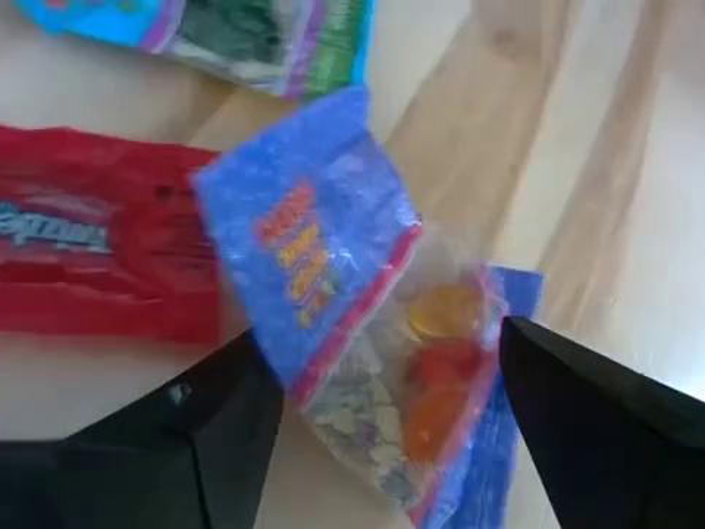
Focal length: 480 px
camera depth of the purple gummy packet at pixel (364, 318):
102 mm
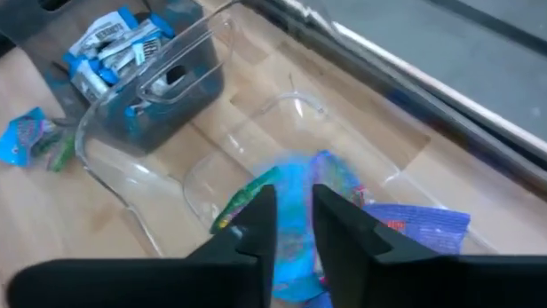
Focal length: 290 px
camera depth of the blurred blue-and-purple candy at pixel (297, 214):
208 mm
